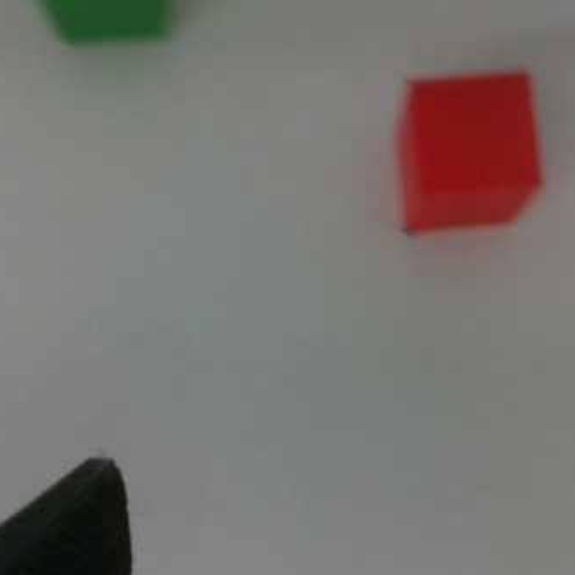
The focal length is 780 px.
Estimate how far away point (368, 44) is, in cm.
37.1
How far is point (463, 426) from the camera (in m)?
0.34
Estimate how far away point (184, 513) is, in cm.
33.3
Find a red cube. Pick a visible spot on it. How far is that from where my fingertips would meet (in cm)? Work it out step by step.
Where the fingertips would meet: at (368, 518), depth ≈ 11.9 cm
Red cube: at (466, 151), depth ≈ 30.6 cm
Forward = object depth - fingertip depth = 30.6 - 11.9 = 18.7 cm
Right of the fingertips ≈ 4.9 cm
Down from the fingertips ≈ -9.3 cm
Distance = √(forward² + right² + down²) = √(18.7² + 4.9² + (-9.3)²) = 21.5 cm
